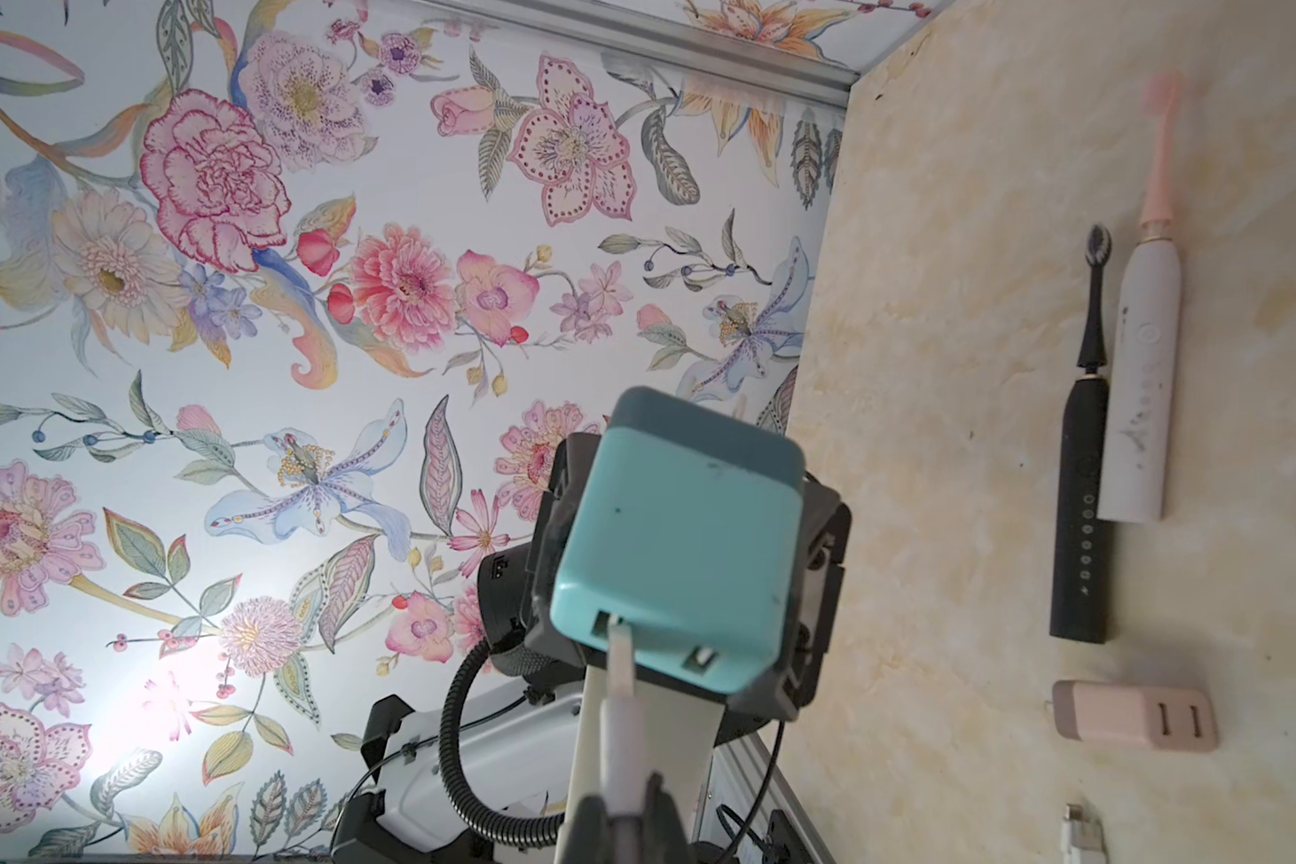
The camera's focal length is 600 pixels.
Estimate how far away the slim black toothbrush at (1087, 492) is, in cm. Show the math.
Real size: about 21.2 cm
Edge pixels: (1079, 641), (1102, 230)
Size in the image = sqrt((1102 - 1079)^2 + (641 - 230)^2) = 412 px
Depth = focal length * real size / size in the image = 600 * 21.2 / 412 = 30.9 cm
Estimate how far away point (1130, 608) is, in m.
0.31
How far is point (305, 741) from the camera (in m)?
0.79
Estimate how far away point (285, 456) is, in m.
0.71
